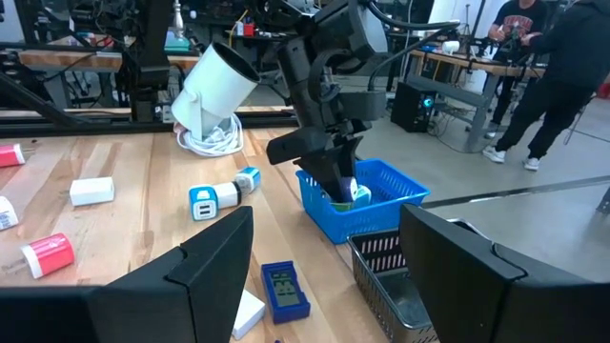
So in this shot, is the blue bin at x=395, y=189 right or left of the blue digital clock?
right

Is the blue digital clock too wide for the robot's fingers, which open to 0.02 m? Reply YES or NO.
YES

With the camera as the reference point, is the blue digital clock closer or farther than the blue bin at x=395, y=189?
closer

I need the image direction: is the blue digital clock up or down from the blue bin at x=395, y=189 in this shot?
down

